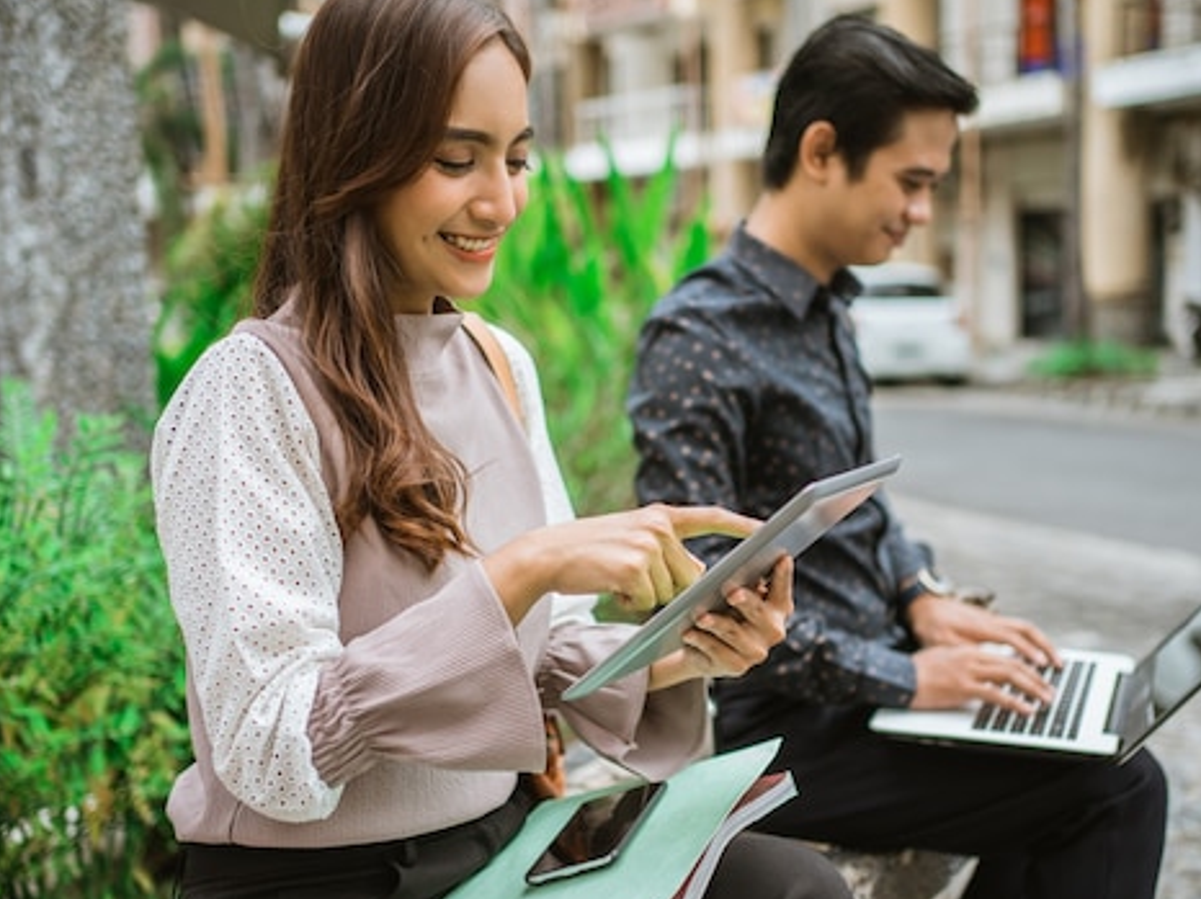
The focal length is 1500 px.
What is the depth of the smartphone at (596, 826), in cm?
162.5
